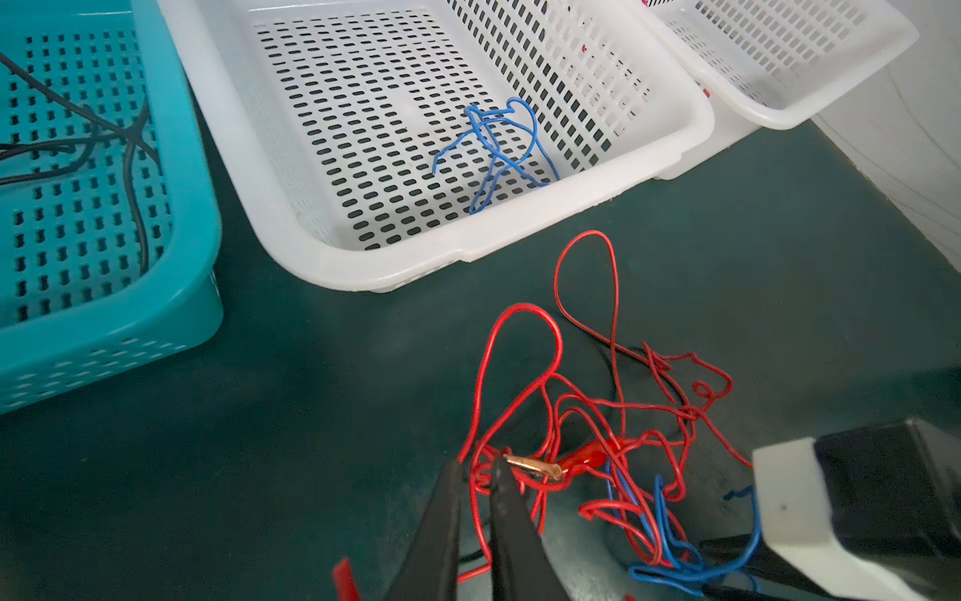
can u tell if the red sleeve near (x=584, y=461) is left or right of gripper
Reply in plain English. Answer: From what I can see, right.
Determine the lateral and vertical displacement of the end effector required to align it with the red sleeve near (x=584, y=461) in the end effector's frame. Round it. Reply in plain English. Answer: Go 3 in to the right and 3 in down.
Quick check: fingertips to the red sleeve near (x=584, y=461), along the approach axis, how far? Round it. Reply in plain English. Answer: 3 in along the approach axis.
